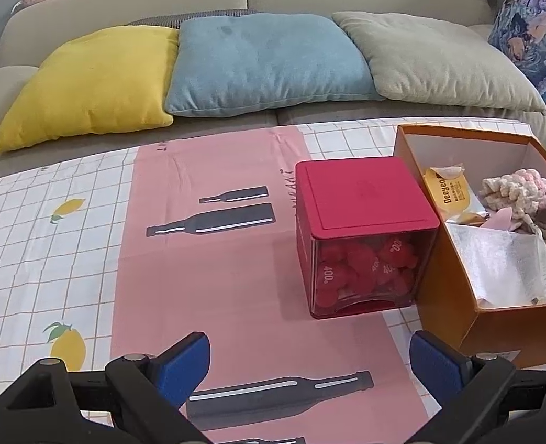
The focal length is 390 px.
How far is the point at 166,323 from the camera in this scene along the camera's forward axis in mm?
397

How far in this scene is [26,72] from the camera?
3.476 feet

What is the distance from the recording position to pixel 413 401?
0.313m

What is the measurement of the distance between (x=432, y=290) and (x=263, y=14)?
31.91 inches

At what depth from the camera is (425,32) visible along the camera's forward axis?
82.5 centimetres

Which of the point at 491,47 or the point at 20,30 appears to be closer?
the point at 491,47

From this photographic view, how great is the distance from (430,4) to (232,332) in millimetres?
1430

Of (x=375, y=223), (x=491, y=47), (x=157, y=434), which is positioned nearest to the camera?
(x=157, y=434)

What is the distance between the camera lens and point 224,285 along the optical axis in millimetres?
432

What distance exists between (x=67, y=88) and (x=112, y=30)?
29.2 cm

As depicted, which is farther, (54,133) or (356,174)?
(54,133)

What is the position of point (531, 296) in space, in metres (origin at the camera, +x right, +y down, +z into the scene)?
(0.254, 0.071, 0.318)

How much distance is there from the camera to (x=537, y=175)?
0.395 meters

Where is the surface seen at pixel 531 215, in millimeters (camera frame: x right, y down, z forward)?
(304, -12, 389)

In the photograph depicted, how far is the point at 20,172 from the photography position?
0.690 meters

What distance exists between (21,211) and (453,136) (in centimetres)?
68.2

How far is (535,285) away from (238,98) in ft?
1.930

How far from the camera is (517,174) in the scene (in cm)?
41.9

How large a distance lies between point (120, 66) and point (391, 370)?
29.23 inches

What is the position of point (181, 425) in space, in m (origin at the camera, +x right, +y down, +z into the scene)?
(-0.019, 0.039, 0.067)

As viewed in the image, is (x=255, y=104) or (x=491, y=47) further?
(x=491, y=47)

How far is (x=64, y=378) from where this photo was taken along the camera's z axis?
0.264 ft

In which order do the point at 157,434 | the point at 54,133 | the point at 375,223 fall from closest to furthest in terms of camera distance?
the point at 157,434
the point at 375,223
the point at 54,133
